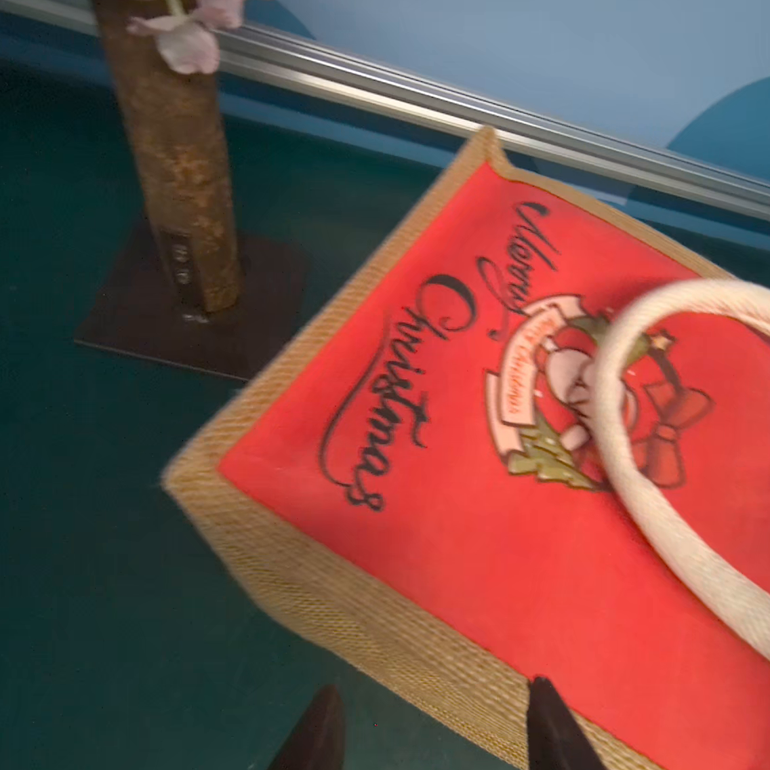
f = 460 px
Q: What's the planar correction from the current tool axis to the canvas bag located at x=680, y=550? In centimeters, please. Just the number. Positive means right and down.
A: (9.6, 3.7)
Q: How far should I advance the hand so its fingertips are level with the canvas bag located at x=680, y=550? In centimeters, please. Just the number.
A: 7.4
